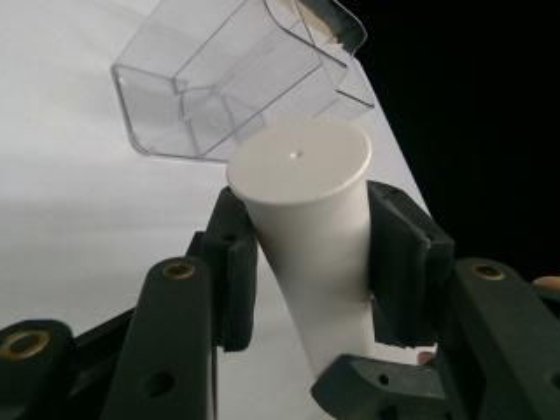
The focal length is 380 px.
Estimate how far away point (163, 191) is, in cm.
20.3
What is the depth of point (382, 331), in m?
0.125
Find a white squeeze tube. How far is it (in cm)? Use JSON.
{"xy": [298, 167], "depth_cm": 8.1}
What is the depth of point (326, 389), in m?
0.109
